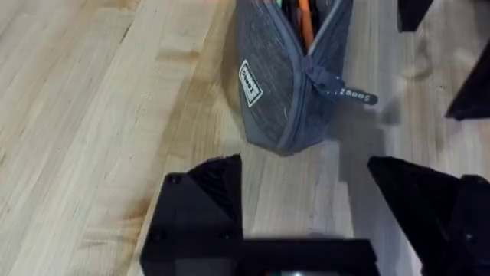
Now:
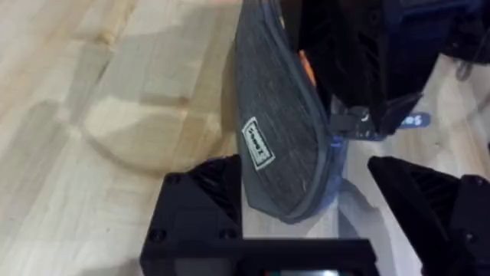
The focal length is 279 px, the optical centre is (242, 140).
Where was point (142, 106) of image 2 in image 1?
[158, 60]
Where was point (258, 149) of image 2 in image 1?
[250, 88]
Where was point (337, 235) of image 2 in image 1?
[327, 168]
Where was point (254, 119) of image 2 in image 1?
[245, 62]
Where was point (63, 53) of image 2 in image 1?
[93, 19]
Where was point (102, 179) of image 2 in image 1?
[125, 120]
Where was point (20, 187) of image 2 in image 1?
[64, 126]
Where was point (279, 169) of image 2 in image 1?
[267, 103]
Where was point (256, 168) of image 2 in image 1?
[249, 105]
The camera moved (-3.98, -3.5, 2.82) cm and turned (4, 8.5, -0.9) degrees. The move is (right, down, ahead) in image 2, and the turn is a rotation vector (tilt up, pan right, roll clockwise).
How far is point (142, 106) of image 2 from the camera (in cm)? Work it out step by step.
In image 1: (158, 60)
Lens distortion: small
With the camera's turn undone = (158, 60) rotated by (-4, -8.5, 0.9) degrees = (114, 75)
Parallax in y = 75 - 106 = -31 px
Pixels from centre = 75 - 140 = -65 px
Depth = (focal length * move down - pixels from centre * move ahead) / parallax = (279 * (-3.5) - (-65) * 2.82) / (-31) = (-976.5 - (-183.3)) / (-31) = -793.2 / (-31) = 25.6 cm
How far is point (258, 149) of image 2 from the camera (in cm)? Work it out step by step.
In image 1: (250, 88)
Lens distortion: small
With the camera's turn undone = (250, 88) rotated by (-4, -8.5, 0.9) degrees = (209, 107)
Parallax in x = 209 - 258 = -49 px
Pixels from centre = 209 - 242 = -33 px
Depth = (focal length * move right - pixels from centre * move ahead) / parallax = (279 * (-3.98) - (-33) * 2.82) / (-49) = (-1110.42 - (-93.06)) / (-49) = -1017.36 / (-49) = 20.8 cm
